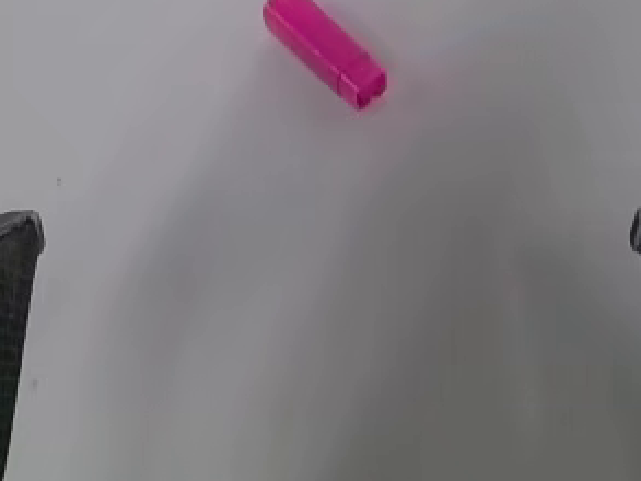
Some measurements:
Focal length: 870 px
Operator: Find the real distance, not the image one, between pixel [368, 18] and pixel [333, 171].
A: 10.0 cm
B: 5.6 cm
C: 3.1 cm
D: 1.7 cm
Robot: C
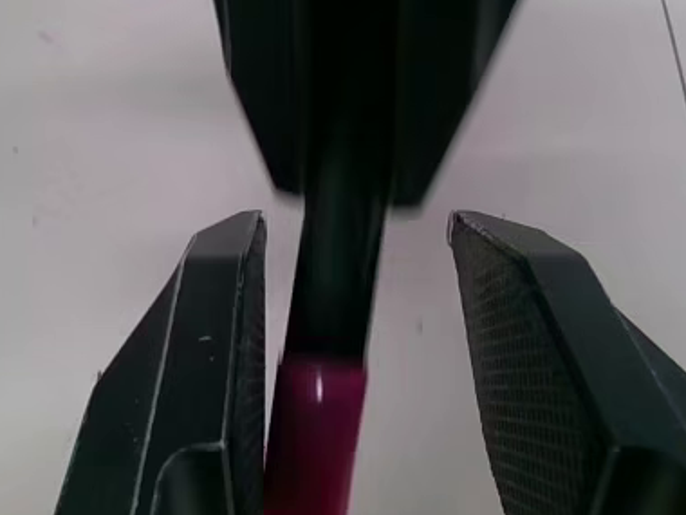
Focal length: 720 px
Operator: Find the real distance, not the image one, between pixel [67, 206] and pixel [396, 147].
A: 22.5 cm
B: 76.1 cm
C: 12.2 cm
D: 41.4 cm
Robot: C
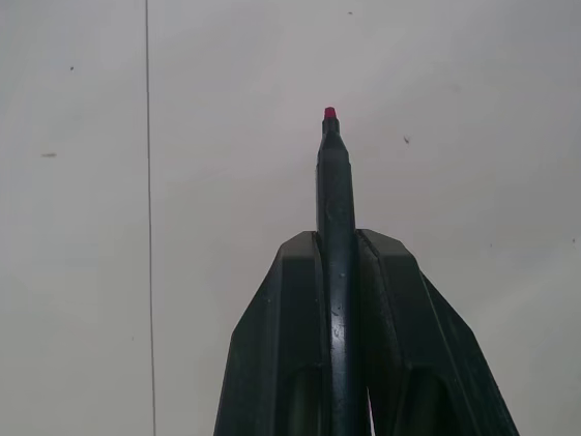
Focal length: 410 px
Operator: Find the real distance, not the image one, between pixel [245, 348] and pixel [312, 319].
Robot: 1.1 cm
